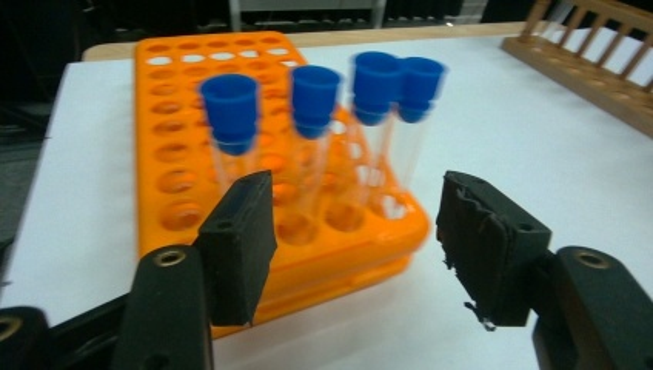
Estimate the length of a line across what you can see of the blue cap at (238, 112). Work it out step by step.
Real size ≈ 1.4 cm
Opposite edges: (208, 121), (257, 107)
Apparent size = √((257 − 208)² + (121 − 107)²) = 51 px
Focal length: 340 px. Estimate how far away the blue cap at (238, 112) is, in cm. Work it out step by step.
Depth = focal length × real size / apparent size = 340 × 1.4 / 51 = 9.3 cm
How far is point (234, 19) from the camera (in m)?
1.555
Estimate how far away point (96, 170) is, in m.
0.226
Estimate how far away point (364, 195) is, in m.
0.140
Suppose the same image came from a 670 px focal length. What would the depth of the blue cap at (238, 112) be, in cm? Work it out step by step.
Depth = focal length × real size / apparent size = 670 × 1.4 / 51 = 18.4 cm
